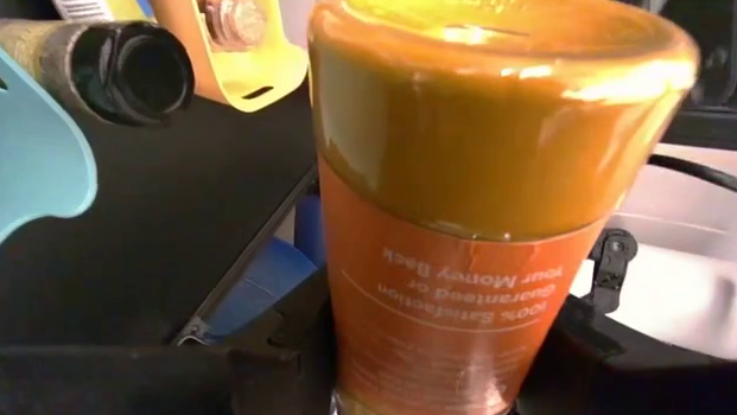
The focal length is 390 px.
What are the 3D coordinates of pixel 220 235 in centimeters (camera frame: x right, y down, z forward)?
(-14.1, 2.7, 36.6)

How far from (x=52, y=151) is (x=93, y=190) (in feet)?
0.075

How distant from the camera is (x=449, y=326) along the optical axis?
61 mm

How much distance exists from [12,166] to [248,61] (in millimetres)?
186

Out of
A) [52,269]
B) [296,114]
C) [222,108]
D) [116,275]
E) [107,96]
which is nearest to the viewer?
[107,96]

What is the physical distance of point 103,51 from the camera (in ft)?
0.490

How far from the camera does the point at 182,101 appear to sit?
182 mm

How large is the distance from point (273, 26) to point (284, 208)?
0.197m

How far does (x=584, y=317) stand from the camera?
68mm

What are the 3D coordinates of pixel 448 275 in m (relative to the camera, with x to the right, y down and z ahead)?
(0.012, 0.010, 0.056)

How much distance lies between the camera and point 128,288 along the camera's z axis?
291mm

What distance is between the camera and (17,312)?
229 millimetres

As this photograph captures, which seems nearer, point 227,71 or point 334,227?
point 334,227

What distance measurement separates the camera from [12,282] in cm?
22.3

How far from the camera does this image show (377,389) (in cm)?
7.6

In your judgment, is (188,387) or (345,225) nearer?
(188,387)

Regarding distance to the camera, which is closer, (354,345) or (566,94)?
(566,94)

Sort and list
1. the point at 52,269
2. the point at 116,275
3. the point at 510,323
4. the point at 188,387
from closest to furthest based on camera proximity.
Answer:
the point at 188,387 → the point at 510,323 → the point at 52,269 → the point at 116,275

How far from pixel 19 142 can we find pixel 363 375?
191mm

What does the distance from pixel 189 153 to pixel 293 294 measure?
0.277 metres

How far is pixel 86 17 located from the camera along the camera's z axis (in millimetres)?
203

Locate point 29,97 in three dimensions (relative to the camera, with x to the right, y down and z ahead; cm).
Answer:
(-13.6, -4.4, 15.4)

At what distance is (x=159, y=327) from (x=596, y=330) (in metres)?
0.348
